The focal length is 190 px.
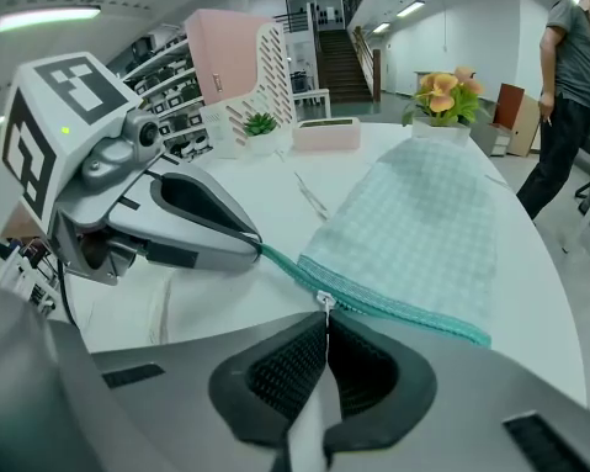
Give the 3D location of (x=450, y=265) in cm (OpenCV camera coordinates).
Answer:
(10.6, 2.3, 10.2)

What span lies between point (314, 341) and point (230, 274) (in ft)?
0.335

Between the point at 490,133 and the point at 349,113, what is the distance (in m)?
2.476

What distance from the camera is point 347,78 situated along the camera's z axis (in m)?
3.432

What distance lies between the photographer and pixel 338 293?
0.119 m

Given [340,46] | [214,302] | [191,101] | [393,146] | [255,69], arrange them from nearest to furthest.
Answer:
[214,302]
[393,146]
[255,69]
[191,101]
[340,46]

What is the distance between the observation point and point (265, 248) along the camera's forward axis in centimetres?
15.0

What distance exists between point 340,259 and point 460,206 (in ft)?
0.377

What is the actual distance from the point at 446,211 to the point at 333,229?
0.328 ft

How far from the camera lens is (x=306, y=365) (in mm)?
87

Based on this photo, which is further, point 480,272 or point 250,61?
point 250,61

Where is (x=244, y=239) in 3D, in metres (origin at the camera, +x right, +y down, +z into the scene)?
(-0.037, 0.003, 0.139)

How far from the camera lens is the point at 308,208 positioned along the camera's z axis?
21.3 cm

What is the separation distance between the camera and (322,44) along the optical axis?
3.100 metres

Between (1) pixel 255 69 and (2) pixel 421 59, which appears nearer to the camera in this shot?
(1) pixel 255 69

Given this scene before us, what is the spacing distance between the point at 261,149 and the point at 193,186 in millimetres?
269

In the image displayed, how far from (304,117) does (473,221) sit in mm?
3602

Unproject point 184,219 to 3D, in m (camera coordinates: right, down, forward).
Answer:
(-0.072, -0.009, 0.115)

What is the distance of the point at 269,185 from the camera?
0.907 feet

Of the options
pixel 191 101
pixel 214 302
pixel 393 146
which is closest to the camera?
pixel 214 302

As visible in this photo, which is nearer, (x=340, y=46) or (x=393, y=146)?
(x=393, y=146)

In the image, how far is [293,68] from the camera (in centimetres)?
349.8

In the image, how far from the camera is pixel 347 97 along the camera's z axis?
3674mm
